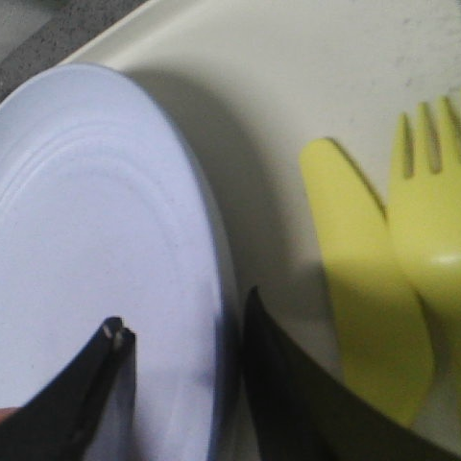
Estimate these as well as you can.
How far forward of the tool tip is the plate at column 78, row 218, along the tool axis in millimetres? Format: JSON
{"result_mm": 100}
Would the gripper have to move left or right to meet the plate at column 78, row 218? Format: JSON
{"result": "left"}
